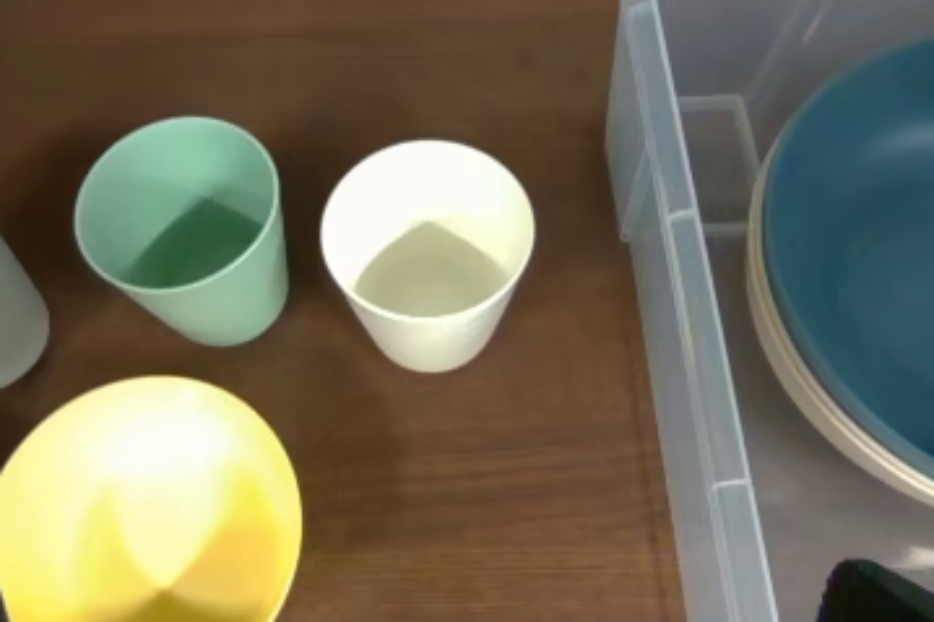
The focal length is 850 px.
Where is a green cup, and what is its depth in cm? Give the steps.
Location: (180, 193)
Edges: (170, 121), (188, 336)
Apparent size = sqrt((188 - 170)^2 + (336 - 121)^2) = 216 px
Real size ≈ 8.7 cm
Distance from the camera = focal length * real size / apparent size = 850 * 8.7 / 216 = 34.2 cm
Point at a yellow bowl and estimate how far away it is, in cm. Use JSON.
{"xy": [141, 516], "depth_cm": 35.1}
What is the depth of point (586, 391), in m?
0.371
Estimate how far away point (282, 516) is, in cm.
34.0
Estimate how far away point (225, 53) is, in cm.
45.4
